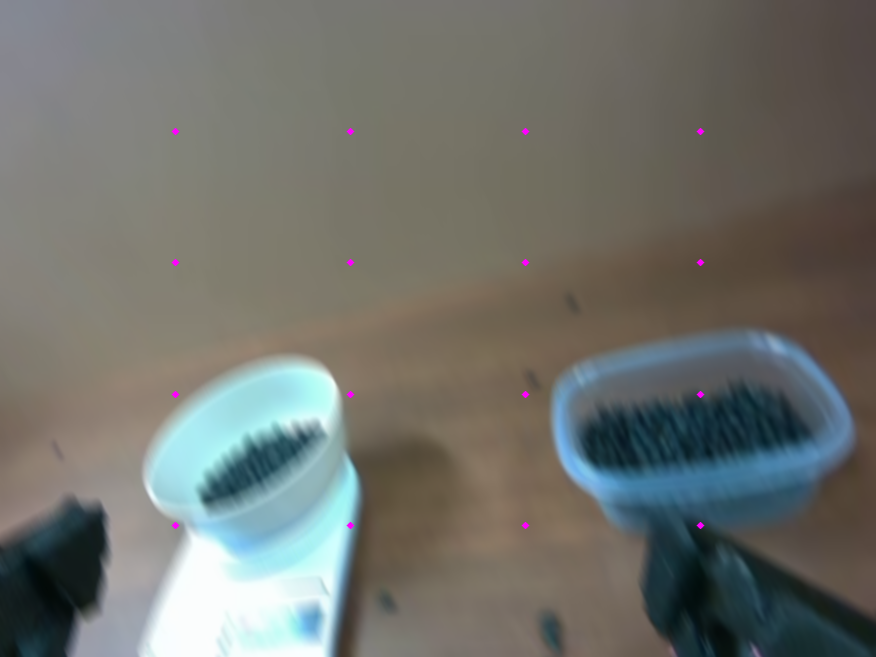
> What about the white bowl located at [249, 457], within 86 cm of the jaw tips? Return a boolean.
true
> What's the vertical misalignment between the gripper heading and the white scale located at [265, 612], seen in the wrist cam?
28.8 cm down
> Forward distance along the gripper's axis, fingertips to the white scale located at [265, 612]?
22.6 cm
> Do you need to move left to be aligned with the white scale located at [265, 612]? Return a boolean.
true
